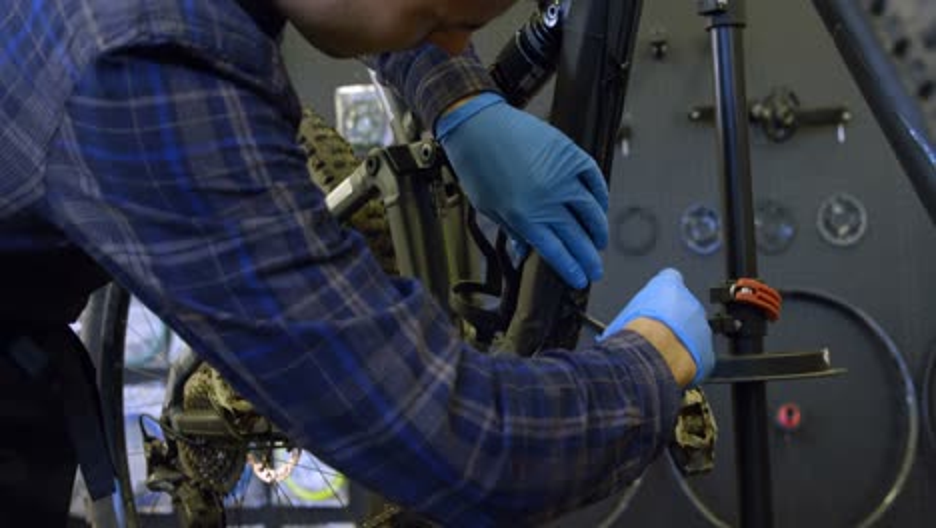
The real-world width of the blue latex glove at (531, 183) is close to nine centimetres.
